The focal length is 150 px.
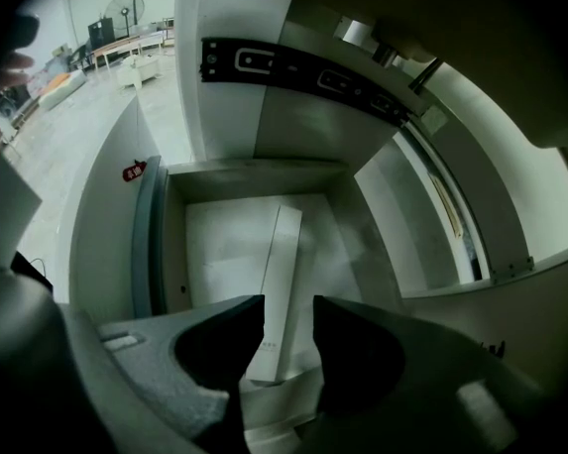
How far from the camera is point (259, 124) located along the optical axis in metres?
0.115

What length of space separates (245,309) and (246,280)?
0.263 feet

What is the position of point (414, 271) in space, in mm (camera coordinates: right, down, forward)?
(305, 105, 277)

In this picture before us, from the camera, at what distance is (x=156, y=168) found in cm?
9.5

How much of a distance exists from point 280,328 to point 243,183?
0.532 ft

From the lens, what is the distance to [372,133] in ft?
0.473

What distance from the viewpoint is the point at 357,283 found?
183 millimetres

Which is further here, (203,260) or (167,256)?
(203,260)

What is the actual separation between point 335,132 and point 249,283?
187 mm

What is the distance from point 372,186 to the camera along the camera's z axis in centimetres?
35.8

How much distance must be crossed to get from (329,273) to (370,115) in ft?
0.614

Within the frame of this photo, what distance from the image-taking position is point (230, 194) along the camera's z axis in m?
0.176

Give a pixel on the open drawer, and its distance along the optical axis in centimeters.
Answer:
(217, 257), 15.7 centimeters

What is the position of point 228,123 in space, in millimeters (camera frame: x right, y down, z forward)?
(-47, -86, 106)

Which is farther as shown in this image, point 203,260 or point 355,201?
point 355,201

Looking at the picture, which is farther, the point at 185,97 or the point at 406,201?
the point at 406,201

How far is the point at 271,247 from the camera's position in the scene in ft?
0.559

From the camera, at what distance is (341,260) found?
0.192 meters
